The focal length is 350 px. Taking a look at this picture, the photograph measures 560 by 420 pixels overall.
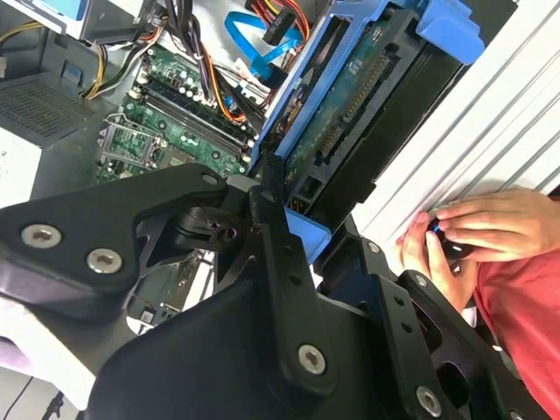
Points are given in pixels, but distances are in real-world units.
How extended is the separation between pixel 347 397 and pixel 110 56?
0.45 meters

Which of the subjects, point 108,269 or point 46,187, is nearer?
point 108,269

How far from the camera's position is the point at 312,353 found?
0.210ft

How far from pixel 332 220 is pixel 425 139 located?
36.8 centimetres

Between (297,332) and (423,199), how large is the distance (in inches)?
18.32

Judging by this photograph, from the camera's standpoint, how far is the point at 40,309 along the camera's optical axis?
0.06m

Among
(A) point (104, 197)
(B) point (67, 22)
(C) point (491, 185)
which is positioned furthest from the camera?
(C) point (491, 185)

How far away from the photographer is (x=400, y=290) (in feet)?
0.32

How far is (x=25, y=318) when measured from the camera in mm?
60

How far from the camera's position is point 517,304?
616 millimetres

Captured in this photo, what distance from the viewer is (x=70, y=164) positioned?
0.38 m

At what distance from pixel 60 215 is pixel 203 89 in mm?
324

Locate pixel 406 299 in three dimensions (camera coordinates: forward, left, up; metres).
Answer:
(0.094, -0.035, -0.025)

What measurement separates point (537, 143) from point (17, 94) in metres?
0.60

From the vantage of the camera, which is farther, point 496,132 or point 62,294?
point 496,132

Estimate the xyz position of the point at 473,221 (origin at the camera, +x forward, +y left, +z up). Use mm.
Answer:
(430, -244, -17)

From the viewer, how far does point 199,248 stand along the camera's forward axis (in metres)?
0.11

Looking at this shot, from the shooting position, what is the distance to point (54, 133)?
329 millimetres

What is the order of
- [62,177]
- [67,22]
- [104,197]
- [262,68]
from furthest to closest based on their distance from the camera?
[62,177] > [67,22] > [262,68] > [104,197]

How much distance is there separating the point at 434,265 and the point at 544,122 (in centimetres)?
22.2

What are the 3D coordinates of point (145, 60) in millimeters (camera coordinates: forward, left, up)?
(393, 151, 168)

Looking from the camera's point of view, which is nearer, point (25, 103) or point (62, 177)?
point (25, 103)

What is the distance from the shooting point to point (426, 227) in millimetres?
470
